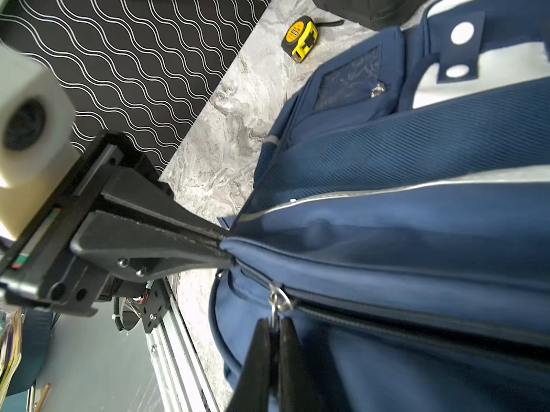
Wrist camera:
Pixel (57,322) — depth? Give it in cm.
~71.3cm
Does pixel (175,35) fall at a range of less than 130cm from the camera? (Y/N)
Y
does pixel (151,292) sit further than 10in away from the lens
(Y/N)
Y
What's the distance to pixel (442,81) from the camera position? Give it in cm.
~16.7cm
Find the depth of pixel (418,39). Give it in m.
~0.204m
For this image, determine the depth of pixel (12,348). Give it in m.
~0.611m
